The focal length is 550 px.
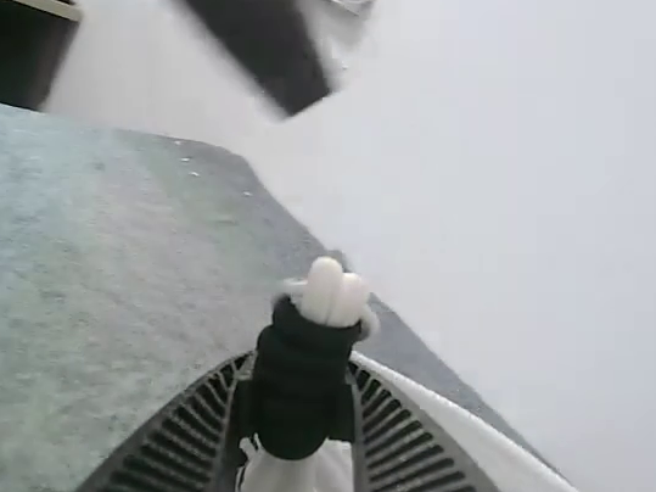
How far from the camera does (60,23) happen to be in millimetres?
1223

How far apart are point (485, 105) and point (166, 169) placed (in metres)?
0.313

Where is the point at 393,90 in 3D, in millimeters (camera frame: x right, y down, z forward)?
(69, -164, 581)

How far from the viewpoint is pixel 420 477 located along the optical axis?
0.282 feet

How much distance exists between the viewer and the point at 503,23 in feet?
1.666

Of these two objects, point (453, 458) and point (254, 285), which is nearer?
point (453, 458)

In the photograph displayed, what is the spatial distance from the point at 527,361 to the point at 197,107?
58.6 cm

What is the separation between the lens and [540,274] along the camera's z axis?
47.6cm

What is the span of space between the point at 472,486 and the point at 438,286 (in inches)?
18.16

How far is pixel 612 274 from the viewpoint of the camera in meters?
0.440

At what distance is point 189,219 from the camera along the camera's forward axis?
0.487m

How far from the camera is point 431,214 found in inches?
21.40

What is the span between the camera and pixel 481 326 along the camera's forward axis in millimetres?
509

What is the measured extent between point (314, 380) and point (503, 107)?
1.466 feet

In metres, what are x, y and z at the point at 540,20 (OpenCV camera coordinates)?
(0.188, -0.199, 0.486)

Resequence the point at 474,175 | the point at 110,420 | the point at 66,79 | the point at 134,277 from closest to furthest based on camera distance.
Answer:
the point at 110,420 → the point at 134,277 → the point at 474,175 → the point at 66,79

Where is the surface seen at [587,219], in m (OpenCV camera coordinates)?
(0.214, -0.022, 0.453)

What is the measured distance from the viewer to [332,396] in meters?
0.118

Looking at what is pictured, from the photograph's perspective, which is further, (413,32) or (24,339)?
(413,32)

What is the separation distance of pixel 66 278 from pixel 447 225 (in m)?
0.337

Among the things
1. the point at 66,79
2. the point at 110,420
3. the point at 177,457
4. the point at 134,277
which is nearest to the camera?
the point at 177,457

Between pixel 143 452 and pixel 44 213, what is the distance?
0.356 metres

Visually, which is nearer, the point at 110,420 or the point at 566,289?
the point at 110,420
